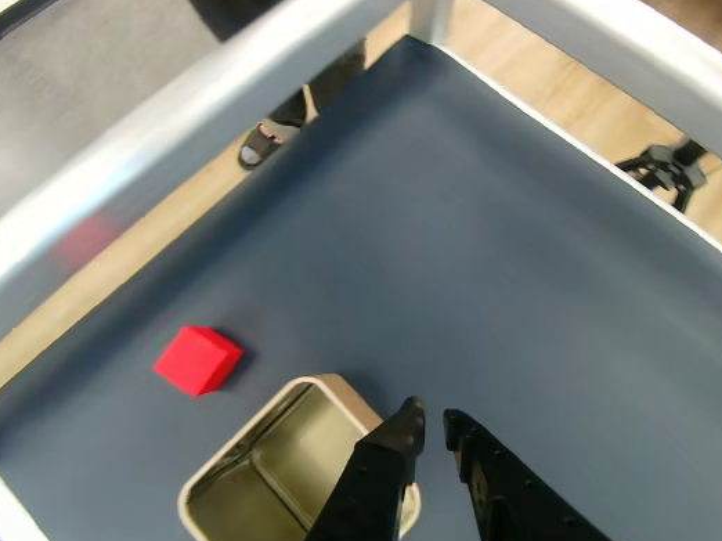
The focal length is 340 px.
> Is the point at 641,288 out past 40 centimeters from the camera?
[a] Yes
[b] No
b
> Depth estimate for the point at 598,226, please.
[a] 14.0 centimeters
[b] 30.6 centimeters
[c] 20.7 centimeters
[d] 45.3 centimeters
c
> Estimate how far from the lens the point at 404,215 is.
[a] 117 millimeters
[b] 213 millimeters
b
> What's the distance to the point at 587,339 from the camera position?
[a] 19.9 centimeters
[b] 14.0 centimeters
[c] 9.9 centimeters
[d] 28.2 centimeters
a
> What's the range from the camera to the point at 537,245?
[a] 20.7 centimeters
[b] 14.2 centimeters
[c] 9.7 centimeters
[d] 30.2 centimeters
a
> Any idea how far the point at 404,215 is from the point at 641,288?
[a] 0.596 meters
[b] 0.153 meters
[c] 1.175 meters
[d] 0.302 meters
b
